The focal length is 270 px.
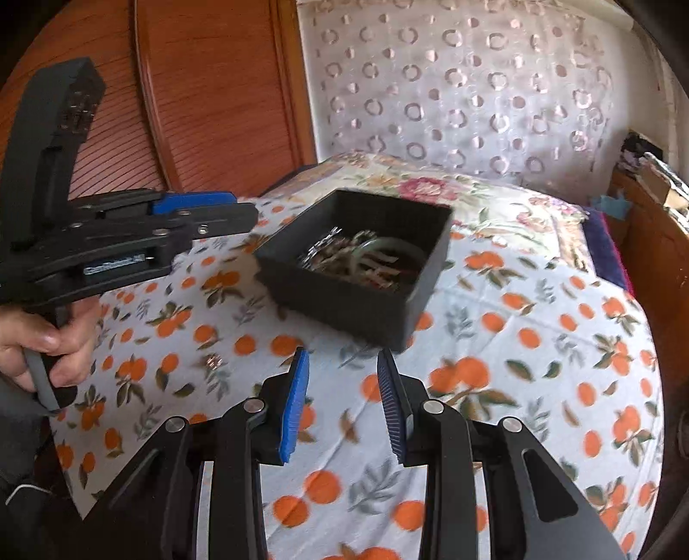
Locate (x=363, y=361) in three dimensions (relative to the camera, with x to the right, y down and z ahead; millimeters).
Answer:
(15, 49, 182)

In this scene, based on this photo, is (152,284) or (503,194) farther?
(503,194)

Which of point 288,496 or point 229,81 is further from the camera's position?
point 229,81

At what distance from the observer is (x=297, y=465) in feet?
0.429

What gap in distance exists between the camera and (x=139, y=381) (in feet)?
0.584

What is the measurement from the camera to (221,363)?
19.0 cm

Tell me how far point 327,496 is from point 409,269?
18.7cm

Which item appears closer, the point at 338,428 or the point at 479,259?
the point at 338,428

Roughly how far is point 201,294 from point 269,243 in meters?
0.111

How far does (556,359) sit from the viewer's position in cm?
15.3

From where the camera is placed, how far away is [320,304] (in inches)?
7.57

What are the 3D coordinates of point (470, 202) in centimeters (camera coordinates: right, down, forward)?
(49.7, -34.5, 91.3)

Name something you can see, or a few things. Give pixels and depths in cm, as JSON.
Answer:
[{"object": "box", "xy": [344, 306], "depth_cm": 17.6}]

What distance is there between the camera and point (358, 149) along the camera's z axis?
200.6 centimetres

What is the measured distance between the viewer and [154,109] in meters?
0.534

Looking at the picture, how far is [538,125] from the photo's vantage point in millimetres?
1171

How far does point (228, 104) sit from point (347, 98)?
1.322 m

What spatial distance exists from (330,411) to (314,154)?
239.3 cm
